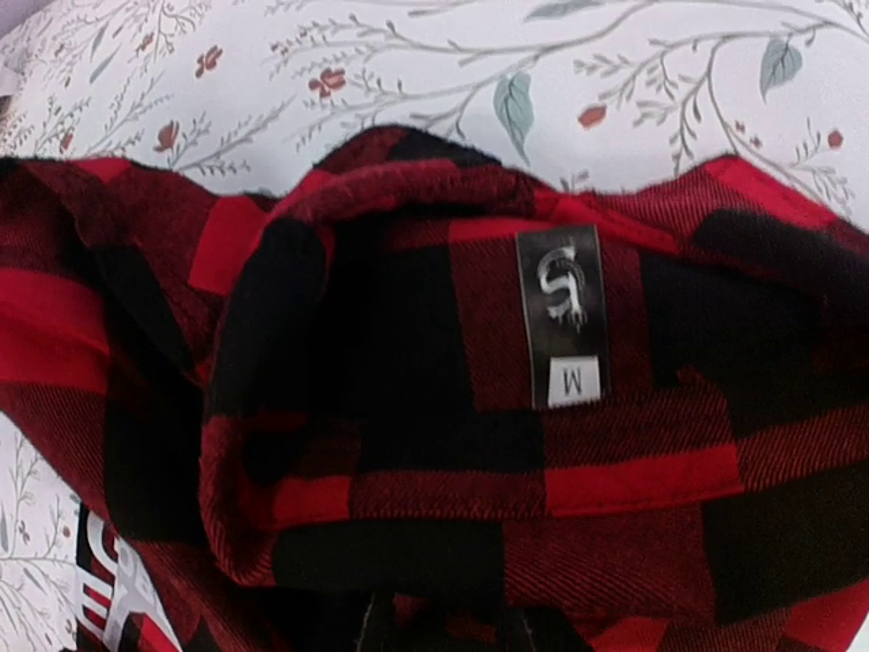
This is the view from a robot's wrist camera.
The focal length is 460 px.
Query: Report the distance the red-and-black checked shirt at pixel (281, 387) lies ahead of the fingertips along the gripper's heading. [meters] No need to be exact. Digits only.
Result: 0.02
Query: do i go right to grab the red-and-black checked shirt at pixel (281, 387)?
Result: No
